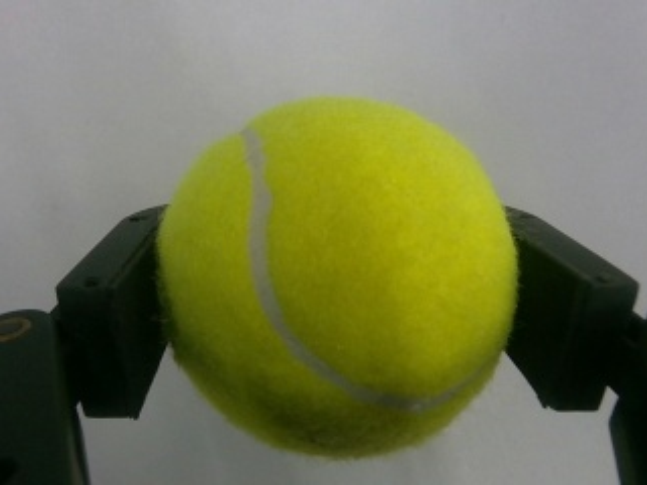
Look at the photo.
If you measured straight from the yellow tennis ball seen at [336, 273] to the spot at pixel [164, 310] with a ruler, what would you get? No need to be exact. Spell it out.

Four centimetres

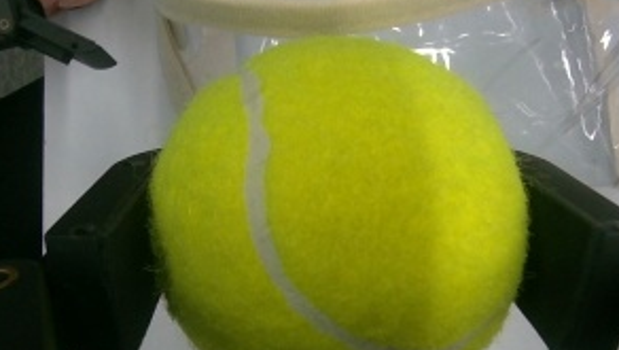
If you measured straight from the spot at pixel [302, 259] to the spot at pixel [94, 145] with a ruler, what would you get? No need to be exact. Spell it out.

Twenty-nine centimetres

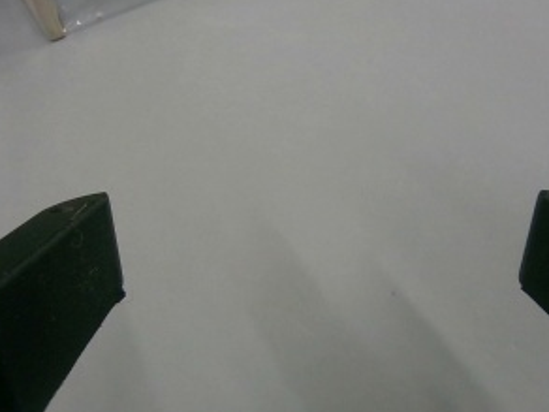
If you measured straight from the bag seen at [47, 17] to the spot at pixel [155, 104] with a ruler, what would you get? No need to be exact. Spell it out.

Eleven centimetres

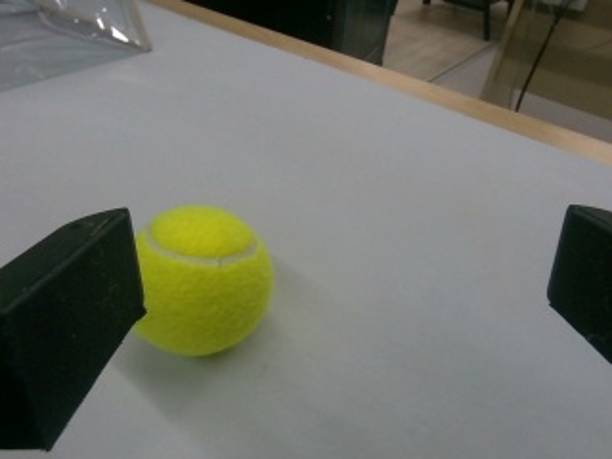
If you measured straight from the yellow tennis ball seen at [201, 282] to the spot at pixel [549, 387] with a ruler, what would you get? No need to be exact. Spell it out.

Seventeen centimetres

